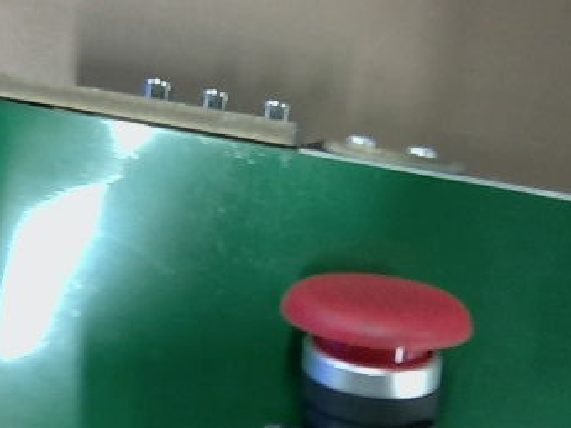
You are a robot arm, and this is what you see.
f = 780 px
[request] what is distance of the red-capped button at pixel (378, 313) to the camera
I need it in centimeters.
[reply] It's about 17.2 cm away.
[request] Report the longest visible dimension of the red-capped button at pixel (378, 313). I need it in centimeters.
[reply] Somewhere around 4.3 cm.
